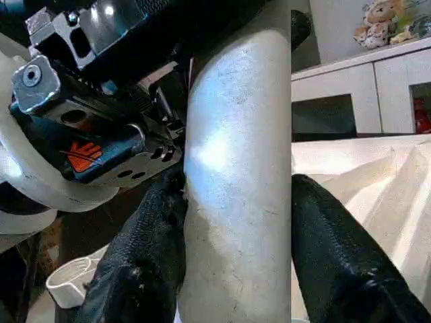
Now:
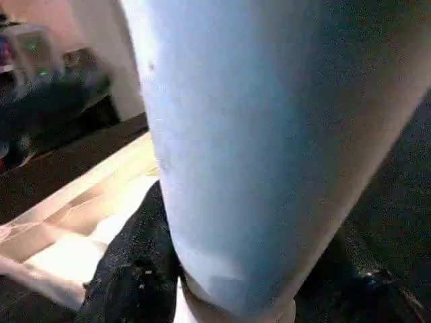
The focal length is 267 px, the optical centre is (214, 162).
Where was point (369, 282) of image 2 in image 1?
on the gripper
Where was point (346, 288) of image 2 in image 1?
on the gripper
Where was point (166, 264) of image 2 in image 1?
on the gripper
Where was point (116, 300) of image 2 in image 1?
on the gripper
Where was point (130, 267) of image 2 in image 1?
on the gripper
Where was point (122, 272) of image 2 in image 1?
on the gripper
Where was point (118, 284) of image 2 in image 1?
on the gripper
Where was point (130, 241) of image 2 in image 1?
on the gripper
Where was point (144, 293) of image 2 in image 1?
on the gripper
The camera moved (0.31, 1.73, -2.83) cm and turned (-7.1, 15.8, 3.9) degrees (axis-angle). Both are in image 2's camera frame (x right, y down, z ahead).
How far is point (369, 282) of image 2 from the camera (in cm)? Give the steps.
Same point in image 1: it moves with the camera, so can't triangulate
Estimated depth: about 6.4 cm
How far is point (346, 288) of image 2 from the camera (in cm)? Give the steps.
Same point in image 1: it moves with the camera, so can't triangulate
Estimated depth: about 6.8 cm
